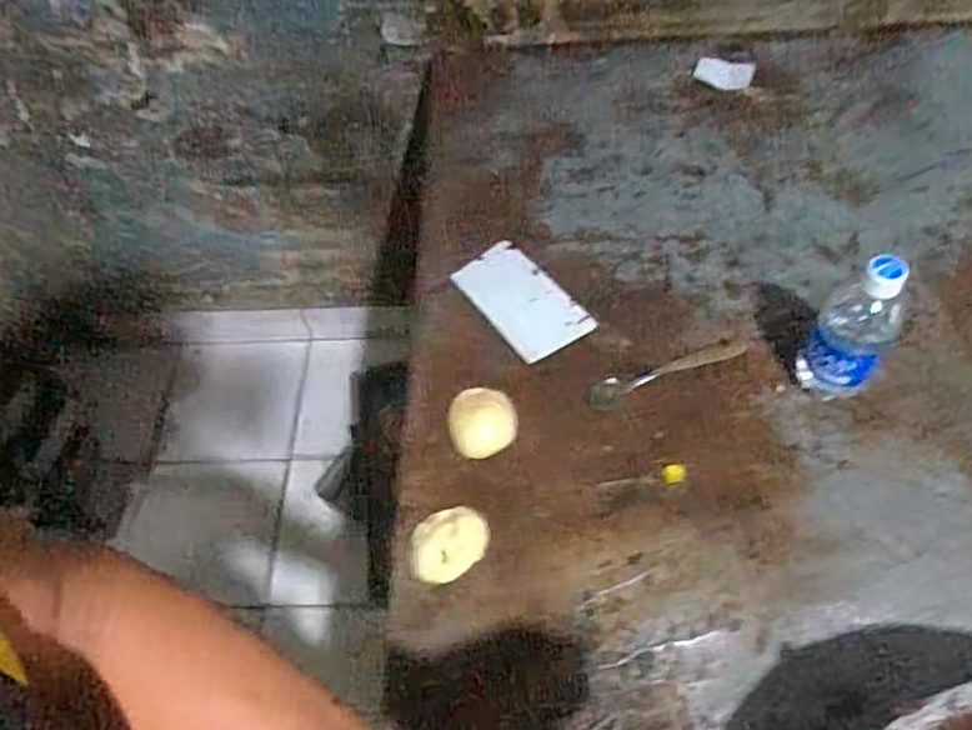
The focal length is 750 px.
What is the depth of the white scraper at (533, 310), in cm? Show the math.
Opposite edges: (482, 253), (566, 346)
Actual size: about 13.5 cm
Size in the image = sqrt((566 - 482)^2 + (346 - 253)^2) = 125 px
Depth = focal length * actual size / size in the image = 750 * 13.5 / 125 = 81.0 cm
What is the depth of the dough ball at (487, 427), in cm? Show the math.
Opposite edges: (482, 387), (482, 459)
Actual size: about 7.0 cm
Size in the image = 459 - 387 = 72 px
Depth = focal length * actual size / size in the image = 750 * 7.0 / 72 = 72.9 cm
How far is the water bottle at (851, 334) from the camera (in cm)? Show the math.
Opposite edges: (899, 255), (814, 394)
Actual size: about 14.5 cm
Size in the image = sqrt((899 - 814)^2 + (394 - 255)^2) = 163 px
Depth = focal length * actual size / size in the image = 750 * 14.5 / 163 = 66.7 cm
